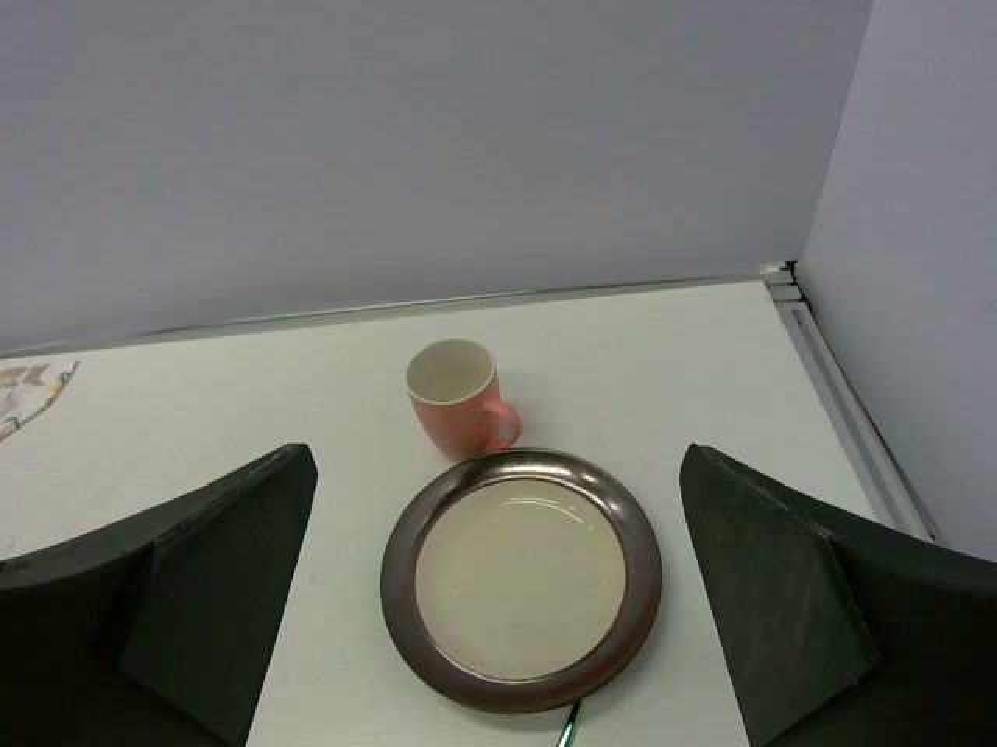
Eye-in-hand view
**From one position equally far from both, which of the plate at (521, 568) or the pink mug would only fit entirely in the frame at a wider zoom? Return JSON.**
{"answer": "the plate"}

**Scanned at equal distance, which of the pink mug or the plate at (521, 568) would fill fewer pixels of a time-of-flight sensor's image? Return JSON.**
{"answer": "the pink mug"}

